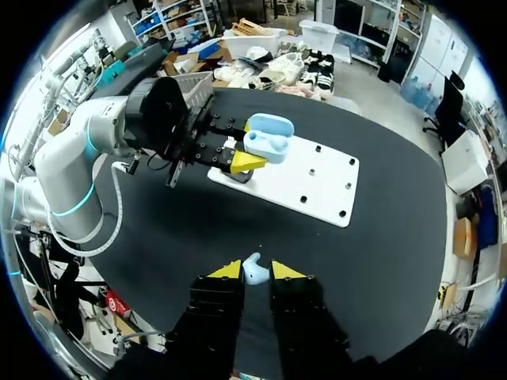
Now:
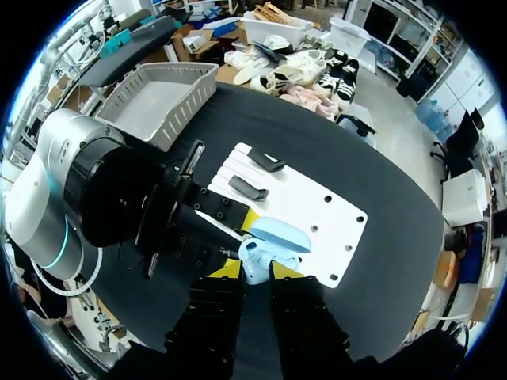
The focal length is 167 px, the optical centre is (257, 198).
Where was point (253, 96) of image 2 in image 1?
[245, 92]
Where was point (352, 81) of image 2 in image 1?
[329, 72]
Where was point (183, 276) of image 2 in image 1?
[199, 236]
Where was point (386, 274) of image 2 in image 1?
[396, 212]
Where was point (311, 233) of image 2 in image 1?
[309, 176]
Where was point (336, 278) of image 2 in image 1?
[344, 214]
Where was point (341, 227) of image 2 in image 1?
[336, 169]
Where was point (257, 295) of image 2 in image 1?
[273, 241]
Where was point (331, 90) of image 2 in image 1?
[312, 84]
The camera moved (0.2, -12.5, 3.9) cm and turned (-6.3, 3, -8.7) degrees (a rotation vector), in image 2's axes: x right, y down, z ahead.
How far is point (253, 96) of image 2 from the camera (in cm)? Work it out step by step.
Match in image 1: (245, 92)
Lens distortion: too large to triangulate
Estimated depth ≈ 35.8 cm
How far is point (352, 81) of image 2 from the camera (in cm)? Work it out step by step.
Match in image 1: (329, 72)
Lens distortion: too large to triangulate
Estimated depth ≈ 58.6 cm
